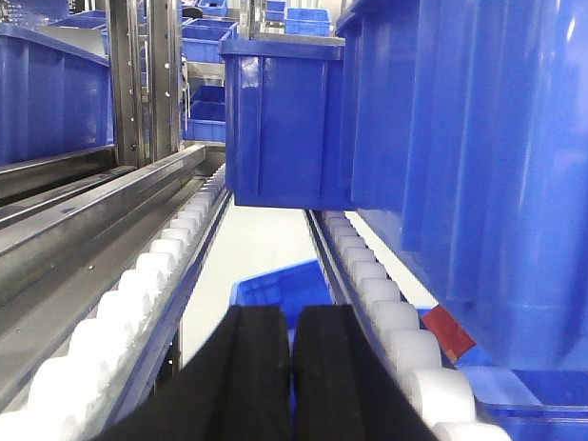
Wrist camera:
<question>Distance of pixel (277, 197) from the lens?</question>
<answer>Approx. 52.8 centimetres</answer>
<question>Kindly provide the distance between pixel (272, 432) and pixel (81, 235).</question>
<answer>Approx. 39.7 centimetres</answer>
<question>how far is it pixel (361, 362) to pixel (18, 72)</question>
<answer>Approx. 62.0 centimetres</answer>
